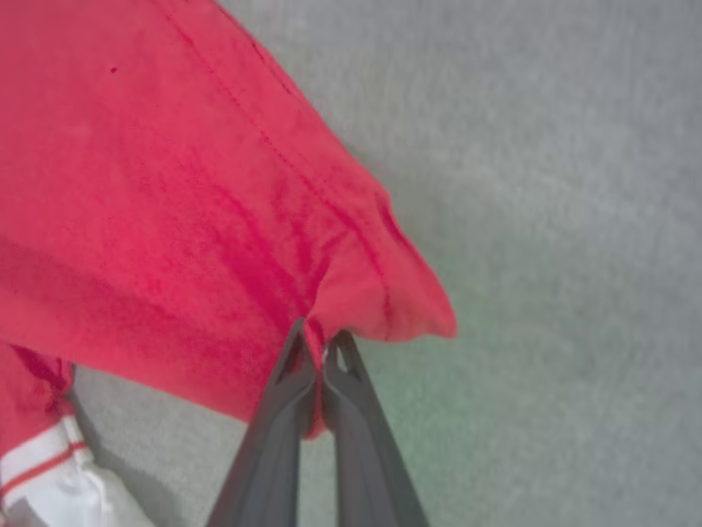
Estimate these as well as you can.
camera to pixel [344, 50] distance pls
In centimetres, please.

14.6 cm

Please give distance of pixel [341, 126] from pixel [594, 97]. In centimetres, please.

10.3 cm

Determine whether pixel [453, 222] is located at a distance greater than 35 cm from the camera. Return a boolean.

false

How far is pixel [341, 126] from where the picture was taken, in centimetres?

14.4 cm

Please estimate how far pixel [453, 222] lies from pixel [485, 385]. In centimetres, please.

6.7 cm

